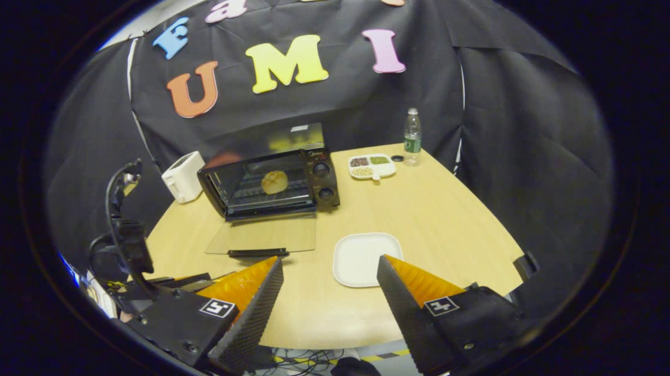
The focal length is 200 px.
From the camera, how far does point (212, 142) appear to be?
0.788 metres

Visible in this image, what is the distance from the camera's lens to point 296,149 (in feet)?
1.326

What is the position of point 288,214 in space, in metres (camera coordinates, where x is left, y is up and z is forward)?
(0.127, -0.082, 0.508)

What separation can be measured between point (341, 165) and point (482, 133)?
0.768m

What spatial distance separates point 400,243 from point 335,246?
0.141m

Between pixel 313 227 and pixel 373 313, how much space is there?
277 mm

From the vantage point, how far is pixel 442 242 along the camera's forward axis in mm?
361

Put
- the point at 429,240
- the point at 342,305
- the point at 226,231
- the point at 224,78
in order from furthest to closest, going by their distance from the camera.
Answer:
the point at 224,78 > the point at 226,231 > the point at 429,240 > the point at 342,305

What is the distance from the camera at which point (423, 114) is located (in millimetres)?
846

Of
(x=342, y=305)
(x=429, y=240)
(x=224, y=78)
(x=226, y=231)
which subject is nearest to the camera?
(x=342, y=305)

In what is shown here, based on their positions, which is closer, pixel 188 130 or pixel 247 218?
pixel 247 218

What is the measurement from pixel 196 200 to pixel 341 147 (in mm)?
726

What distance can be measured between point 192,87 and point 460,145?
1.492m

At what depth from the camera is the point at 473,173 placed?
0.871m

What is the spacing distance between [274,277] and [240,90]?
0.935m

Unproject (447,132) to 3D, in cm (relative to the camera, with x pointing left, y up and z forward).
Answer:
(-62.5, 34.5, 88.5)

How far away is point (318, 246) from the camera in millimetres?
411

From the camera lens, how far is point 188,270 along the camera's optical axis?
1.133 feet

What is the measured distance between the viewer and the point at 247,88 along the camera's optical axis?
718 millimetres

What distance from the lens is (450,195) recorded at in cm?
48.1

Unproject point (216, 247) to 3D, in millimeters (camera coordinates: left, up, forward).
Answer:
(318, -185, 418)

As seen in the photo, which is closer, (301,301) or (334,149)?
(301,301)

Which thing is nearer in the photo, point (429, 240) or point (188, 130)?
point (429, 240)
